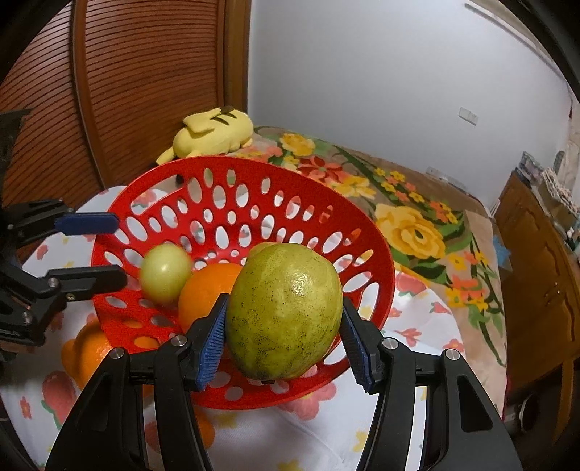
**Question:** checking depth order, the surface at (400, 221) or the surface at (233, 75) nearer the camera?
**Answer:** The surface at (400, 221).

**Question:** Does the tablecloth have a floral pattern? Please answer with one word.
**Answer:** Yes

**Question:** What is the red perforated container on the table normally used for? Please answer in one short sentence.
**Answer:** It is normally used for holding fruit or draining washed food.

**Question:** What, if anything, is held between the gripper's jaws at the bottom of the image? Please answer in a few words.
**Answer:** A round yellow-green fruit.

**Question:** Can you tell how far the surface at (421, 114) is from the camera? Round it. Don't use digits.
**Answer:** One hundred twenty-nine centimetres.

